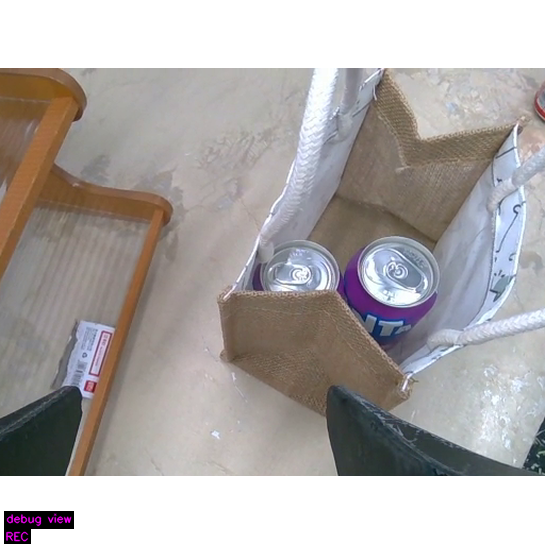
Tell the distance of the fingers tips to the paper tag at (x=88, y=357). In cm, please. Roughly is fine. 26
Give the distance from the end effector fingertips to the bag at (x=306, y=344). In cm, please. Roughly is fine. 17
